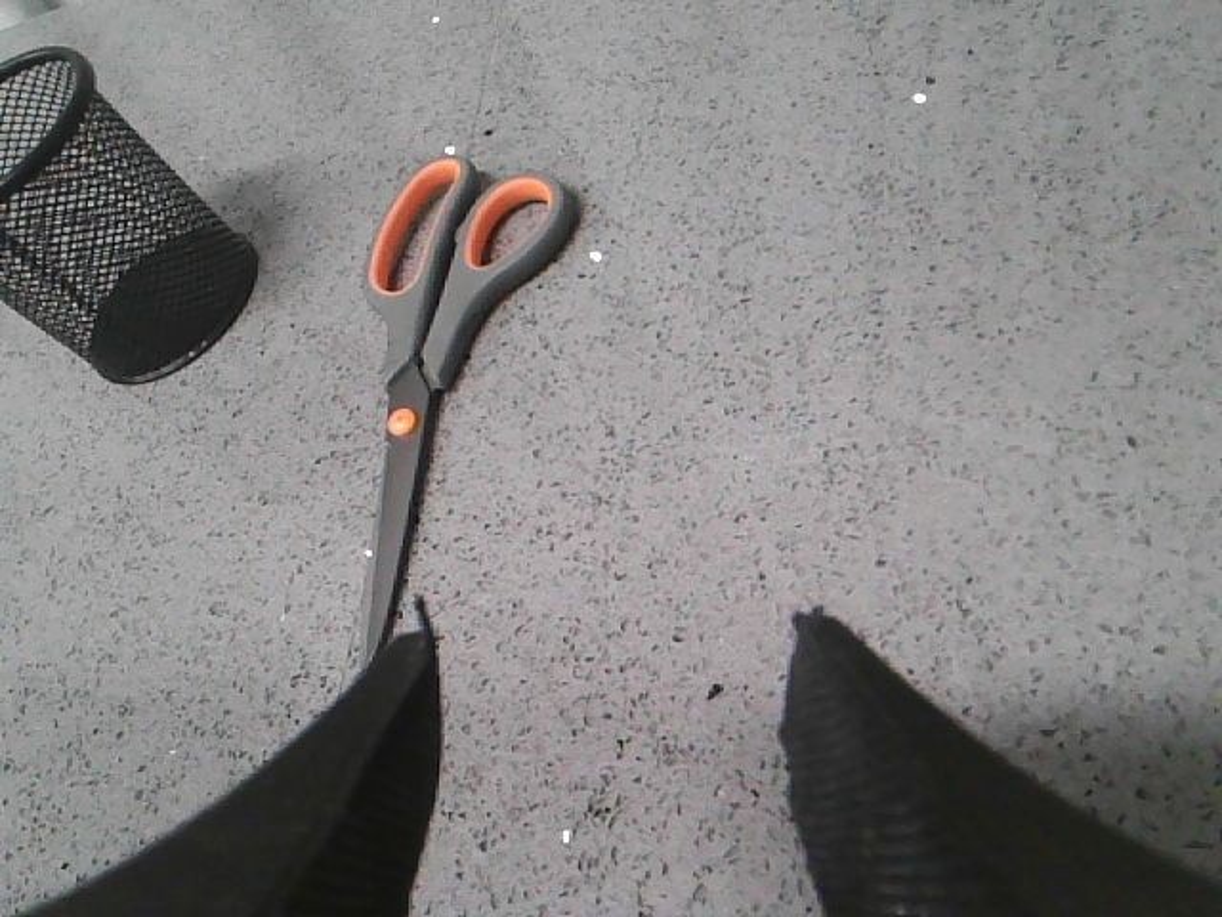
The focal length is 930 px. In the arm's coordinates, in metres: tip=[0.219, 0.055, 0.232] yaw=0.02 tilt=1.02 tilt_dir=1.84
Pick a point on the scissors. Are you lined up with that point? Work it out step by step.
Scissors: at (434, 310)
Spot straight below the gripper: (828, 864)
Gap right in the picture ≈ -0.107 m
Gap up in the picture ≈ 0.190 m
Picture right, in the arm's axes = (cos(yaw), sin(yaw)) = (cos(0.02), sin(0.02)) = (1.000, 0.020)
Picture up, in the arm's axes = (-sin(yaw), cos(yaw)) = (-0.020, 1.000)
Move = gap right × picture right + gap up × picture up = -0.107 × (1.000, 0.020) + 0.190 × (-0.020, 1.000) = (-0.111, 0.188) m
Goal = tip + move = (0.219, 0.055) + (-0.111, 0.188) = (0.108, 0.243) m
Length of the move = √((-0.111)² + 0.188²) = 0.218 m
Lined up (within 0.02 m)? 0.218 ≥ 0.02, so no
